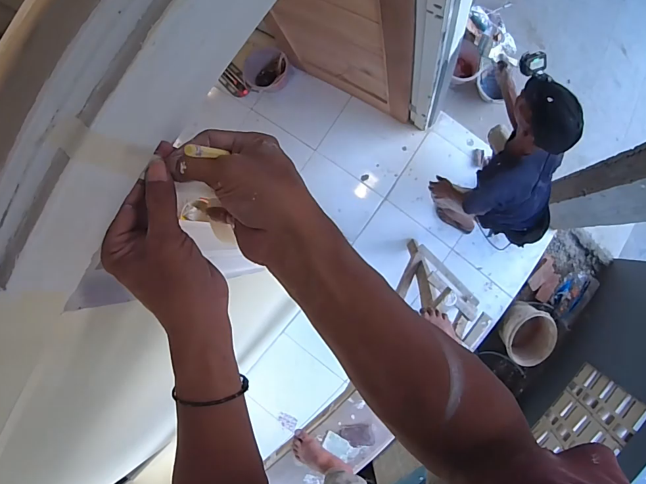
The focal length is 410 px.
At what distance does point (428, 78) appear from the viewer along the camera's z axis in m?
1.541

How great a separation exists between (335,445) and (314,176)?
1640 millimetres

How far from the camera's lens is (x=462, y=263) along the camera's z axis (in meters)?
2.283

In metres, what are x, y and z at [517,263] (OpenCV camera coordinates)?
(1.204, 0.153, 2.286)

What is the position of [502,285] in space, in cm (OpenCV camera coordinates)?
(112.2, 28.3, 232.1)

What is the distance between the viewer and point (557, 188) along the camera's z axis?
6.308 ft

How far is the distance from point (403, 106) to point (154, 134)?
199.1 centimetres

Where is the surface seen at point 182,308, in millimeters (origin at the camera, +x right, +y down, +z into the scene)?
(-98, 49, 275)

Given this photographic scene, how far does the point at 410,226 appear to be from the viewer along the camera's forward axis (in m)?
2.368

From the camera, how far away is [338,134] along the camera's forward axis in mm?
2417

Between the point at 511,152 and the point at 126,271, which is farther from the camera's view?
the point at 511,152

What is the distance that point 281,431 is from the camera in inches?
99.42

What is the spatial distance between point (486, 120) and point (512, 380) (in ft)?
5.590

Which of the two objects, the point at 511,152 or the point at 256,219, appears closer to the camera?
the point at 256,219

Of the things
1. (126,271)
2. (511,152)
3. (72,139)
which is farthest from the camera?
(511,152)

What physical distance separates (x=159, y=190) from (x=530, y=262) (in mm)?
2428

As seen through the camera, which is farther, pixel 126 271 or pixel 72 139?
pixel 126 271

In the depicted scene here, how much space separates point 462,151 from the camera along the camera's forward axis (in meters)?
2.271

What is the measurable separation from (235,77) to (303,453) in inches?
87.85

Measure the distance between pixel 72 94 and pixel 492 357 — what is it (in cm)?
288.3

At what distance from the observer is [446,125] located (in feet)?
7.659

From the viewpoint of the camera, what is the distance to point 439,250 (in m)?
2.257

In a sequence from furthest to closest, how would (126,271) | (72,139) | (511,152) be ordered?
(511,152), (126,271), (72,139)
